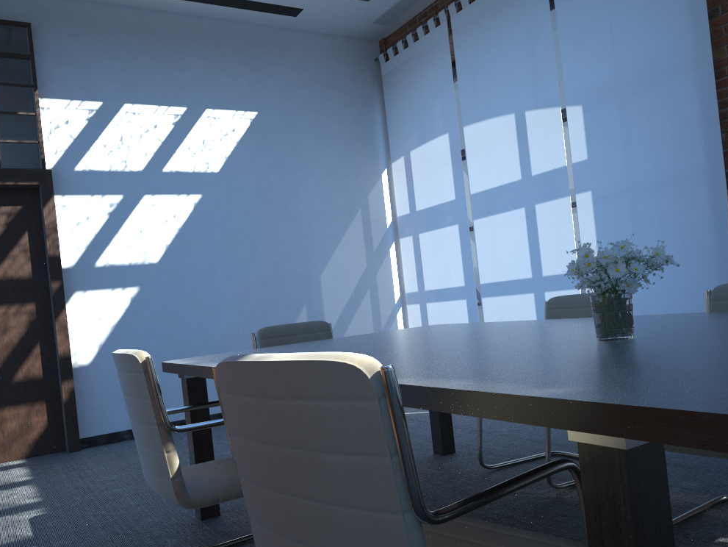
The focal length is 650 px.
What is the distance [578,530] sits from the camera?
257cm

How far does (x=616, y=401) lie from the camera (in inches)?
38.3

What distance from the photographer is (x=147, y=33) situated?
20.6 ft

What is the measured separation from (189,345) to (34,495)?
224 centimetres

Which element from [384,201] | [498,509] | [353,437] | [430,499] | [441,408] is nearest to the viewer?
[353,437]

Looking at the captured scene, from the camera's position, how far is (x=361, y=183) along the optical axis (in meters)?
7.36

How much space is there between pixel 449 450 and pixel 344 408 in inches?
125

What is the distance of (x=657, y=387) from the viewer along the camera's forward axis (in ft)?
3.48

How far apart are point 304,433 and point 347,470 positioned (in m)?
0.11

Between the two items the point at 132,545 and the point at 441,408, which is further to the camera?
the point at 132,545

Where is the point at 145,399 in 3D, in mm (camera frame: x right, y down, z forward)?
(-758, 438, 2248)

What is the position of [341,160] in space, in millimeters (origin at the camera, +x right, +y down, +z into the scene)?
(-243, -1244, 7257)

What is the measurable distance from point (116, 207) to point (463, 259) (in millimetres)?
3320

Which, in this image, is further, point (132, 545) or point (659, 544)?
point (132, 545)

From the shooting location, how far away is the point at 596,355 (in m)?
1.60

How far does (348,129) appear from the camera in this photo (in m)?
7.34

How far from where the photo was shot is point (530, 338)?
232cm

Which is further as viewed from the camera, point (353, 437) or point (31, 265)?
point (31, 265)

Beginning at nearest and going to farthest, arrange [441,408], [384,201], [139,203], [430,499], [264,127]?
[441,408]
[430,499]
[139,203]
[264,127]
[384,201]

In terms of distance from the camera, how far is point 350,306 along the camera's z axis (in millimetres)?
7137

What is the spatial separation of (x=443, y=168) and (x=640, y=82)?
2.31 m

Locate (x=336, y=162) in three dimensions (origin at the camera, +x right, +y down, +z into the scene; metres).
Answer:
(-0.31, -1.21, 7.22)

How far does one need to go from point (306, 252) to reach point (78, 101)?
2561 millimetres
